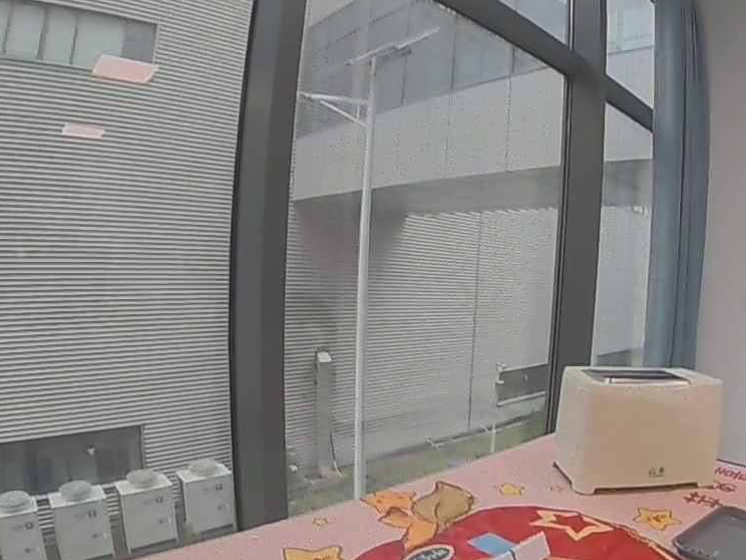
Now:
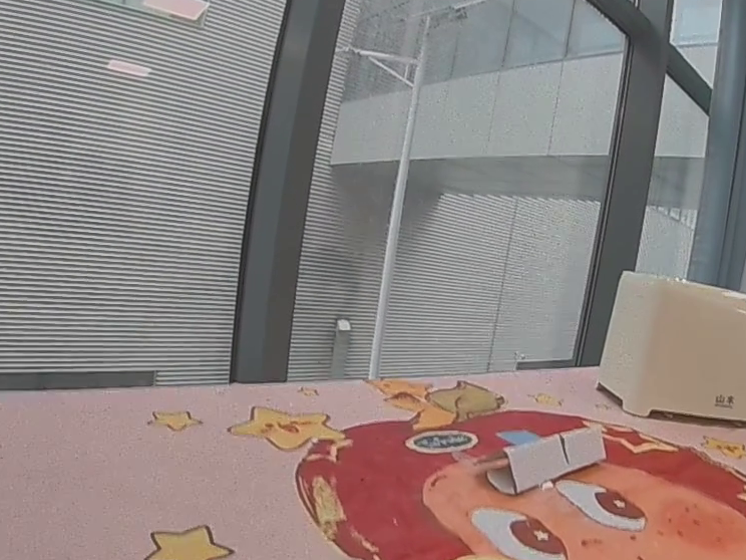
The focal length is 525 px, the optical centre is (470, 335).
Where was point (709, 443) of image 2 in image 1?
[641, 515]
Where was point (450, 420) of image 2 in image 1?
[432, 532]
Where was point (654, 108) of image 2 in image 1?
[598, 133]
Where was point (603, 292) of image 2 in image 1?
[566, 319]
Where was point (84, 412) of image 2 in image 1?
out of view
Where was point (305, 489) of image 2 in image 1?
out of view
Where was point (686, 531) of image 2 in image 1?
out of view
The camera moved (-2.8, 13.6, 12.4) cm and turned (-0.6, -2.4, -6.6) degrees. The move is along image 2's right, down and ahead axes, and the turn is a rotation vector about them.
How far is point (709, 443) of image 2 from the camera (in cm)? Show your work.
In image 1: (641, 515)
Lens distortion: too large to triangulate
Estimated depth ≈ 50.1 cm
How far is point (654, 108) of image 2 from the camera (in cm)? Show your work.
In image 1: (598, 133)
Lens distortion: too large to triangulate
Estimated depth ≈ 208.4 cm
